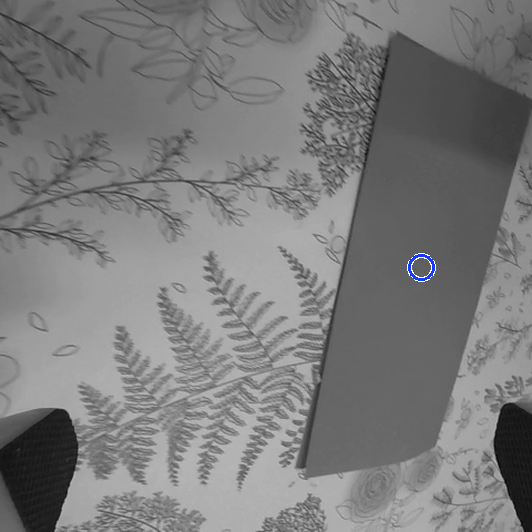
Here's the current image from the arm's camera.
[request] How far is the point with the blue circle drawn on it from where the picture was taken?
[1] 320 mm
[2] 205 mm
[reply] 2
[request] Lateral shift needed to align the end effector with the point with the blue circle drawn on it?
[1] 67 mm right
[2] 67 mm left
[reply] 1
